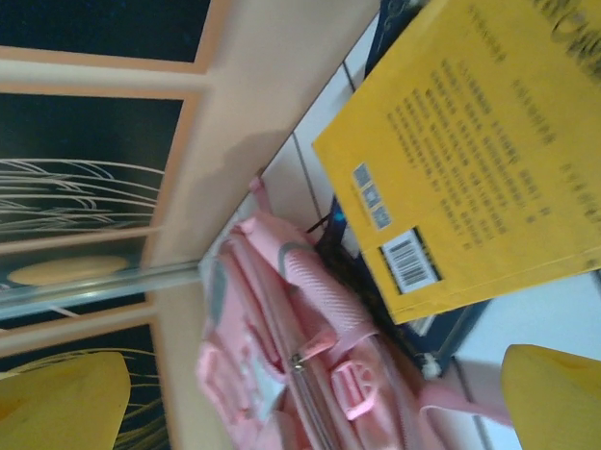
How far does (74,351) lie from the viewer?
0.716 m

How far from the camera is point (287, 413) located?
0.348 metres

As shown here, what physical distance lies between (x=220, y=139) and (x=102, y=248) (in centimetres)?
34.3

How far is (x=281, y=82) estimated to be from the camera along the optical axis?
0.315m

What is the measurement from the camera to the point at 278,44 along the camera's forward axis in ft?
0.901

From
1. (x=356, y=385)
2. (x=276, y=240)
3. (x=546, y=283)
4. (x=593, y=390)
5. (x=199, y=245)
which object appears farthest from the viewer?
(x=199, y=245)

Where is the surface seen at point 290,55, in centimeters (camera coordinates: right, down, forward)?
(-0.8, -12.8, 28.7)

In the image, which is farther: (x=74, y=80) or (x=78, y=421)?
(x=74, y=80)

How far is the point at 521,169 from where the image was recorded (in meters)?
0.166

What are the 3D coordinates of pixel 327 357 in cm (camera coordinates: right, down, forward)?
(2.1, 9.9, 28.3)

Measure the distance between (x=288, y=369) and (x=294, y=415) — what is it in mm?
76

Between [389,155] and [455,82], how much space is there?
0.056 metres

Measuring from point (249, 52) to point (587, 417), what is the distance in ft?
0.908

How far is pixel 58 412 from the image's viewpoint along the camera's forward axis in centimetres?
7.0

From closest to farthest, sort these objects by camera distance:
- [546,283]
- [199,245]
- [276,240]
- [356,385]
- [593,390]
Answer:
[593,390] → [546,283] → [356,385] → [276,240] → [199,245]

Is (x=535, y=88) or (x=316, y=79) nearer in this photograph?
(x=535, y=88)

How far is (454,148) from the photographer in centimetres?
19.0

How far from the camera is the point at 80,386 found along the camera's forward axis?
76 millimetres

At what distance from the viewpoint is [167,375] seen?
76.7 cm

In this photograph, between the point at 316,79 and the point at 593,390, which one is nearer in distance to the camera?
the point at 593,390

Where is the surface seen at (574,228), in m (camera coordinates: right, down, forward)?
(0.112, 0.001, 0.154)

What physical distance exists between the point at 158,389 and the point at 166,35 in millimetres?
709

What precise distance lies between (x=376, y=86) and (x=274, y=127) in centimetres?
17.3
